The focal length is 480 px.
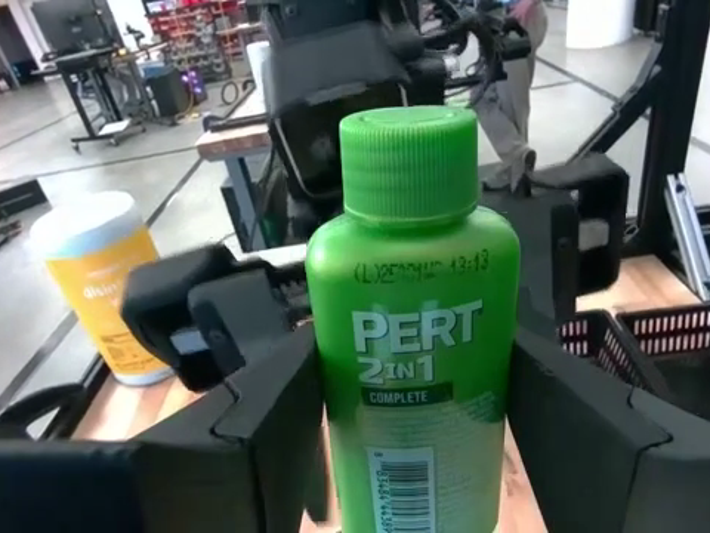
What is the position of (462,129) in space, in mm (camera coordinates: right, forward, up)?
(17, 76, 22)

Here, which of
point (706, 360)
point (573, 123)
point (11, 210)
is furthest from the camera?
point (11, 210)

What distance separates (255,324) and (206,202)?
362.7cm

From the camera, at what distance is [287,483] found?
0.07 meters

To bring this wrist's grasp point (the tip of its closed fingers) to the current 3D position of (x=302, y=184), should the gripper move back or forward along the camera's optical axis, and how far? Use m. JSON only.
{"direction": "forward", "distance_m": 0.069}

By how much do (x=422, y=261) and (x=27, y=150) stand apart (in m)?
6.59

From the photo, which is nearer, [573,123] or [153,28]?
[573,123]

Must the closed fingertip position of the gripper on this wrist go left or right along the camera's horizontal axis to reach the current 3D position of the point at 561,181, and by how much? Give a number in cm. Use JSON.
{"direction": "right", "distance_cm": 5.9}

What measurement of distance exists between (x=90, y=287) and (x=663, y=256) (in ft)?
2.28

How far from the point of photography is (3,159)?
5232 millimetres

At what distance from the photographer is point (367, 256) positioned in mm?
79

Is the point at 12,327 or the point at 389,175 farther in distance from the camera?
the point at 12,327

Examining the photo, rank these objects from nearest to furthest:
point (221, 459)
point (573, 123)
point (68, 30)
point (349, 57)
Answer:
point (221, 459), point (349, 57), point (573, 123), point (68, 30)

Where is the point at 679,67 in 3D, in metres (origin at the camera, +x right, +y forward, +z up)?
(0.351, 0.504, 0.215)

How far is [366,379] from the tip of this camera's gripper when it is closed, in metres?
0.03

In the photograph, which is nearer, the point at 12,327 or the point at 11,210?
the point at 12,327

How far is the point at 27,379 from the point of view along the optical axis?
2199 mm

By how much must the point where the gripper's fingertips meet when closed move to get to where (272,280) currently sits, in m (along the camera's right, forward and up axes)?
(-0.043, 0.069, 0.015)

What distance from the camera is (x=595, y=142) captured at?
0.56 meters

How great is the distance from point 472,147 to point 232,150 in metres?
1.66

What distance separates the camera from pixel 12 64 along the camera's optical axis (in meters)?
5.31

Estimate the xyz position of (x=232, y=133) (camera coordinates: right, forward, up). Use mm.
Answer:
(-418, 1663, 454)

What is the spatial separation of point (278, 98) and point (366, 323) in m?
0.11

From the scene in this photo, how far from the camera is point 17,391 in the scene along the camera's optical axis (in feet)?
7.01

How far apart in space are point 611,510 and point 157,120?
6.48 m

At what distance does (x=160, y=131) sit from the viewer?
549.0 centimetres

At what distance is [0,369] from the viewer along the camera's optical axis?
2305 mm
